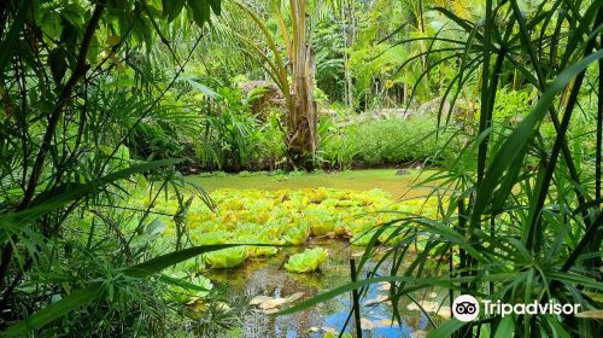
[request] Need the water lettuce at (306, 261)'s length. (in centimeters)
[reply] 24 cm
